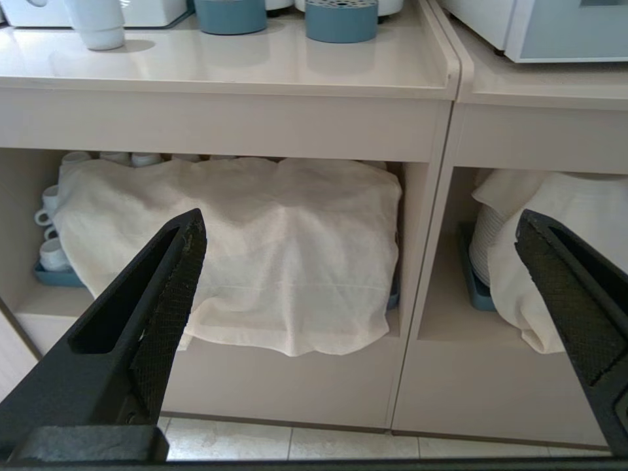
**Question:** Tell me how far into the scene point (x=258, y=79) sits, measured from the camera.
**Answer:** Approximately 54.3 centimetres.

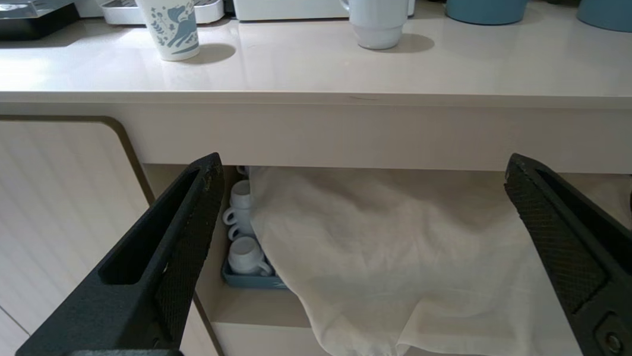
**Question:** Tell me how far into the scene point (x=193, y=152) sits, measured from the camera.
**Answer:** Approximately 49.2 centimetres.

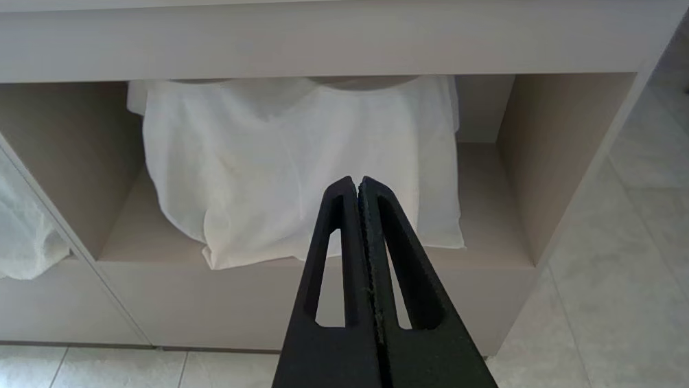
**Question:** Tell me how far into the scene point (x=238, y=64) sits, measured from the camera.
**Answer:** Approximately 52.1 centimetres.

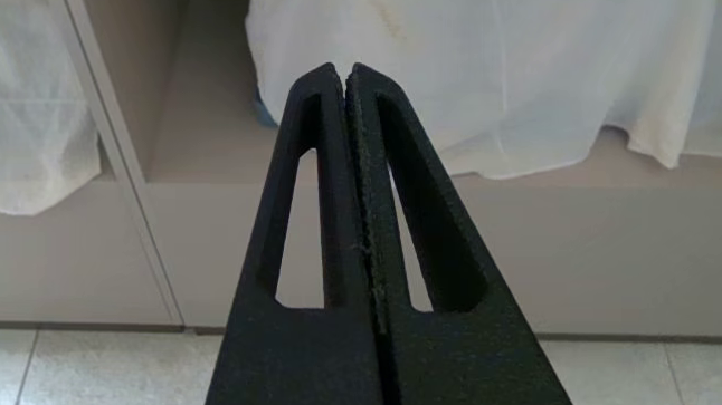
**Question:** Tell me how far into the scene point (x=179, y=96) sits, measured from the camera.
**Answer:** Approximately 91.3 centimetres.

